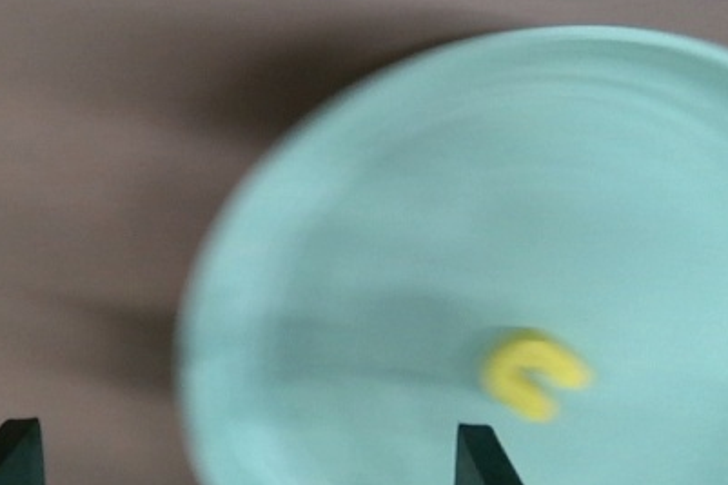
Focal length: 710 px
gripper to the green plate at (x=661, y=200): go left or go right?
right

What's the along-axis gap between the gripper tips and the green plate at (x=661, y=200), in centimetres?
3 cm

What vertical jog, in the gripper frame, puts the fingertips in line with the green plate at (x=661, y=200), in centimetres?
up by 5 cm

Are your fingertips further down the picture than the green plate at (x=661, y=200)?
yes

